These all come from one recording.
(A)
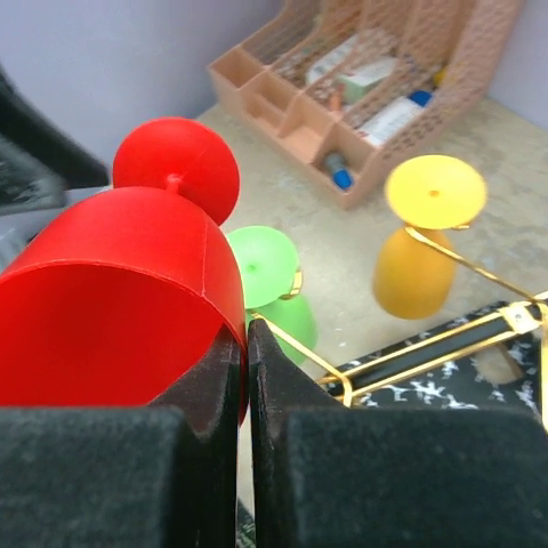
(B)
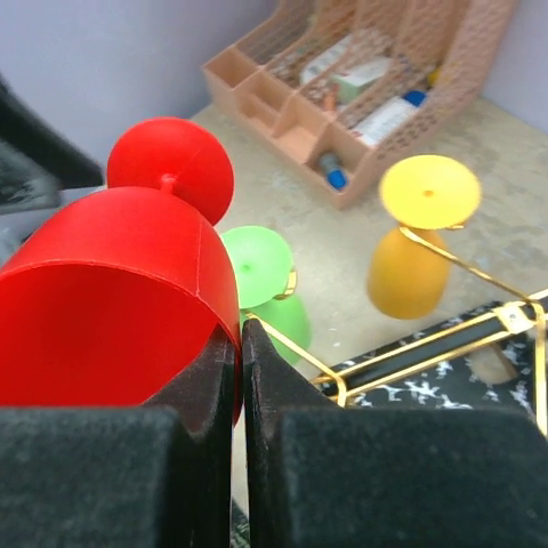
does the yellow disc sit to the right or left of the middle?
Right.
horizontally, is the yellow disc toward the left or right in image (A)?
Right.
